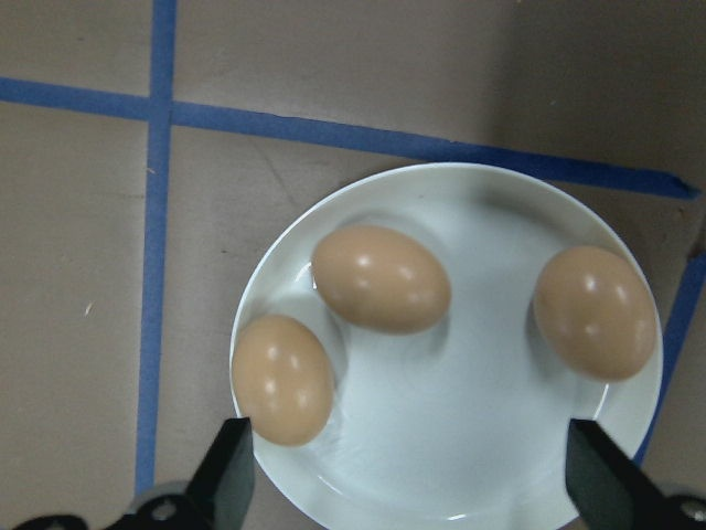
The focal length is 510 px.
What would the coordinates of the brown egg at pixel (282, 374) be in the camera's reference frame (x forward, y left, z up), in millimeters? [202, 30, -43]
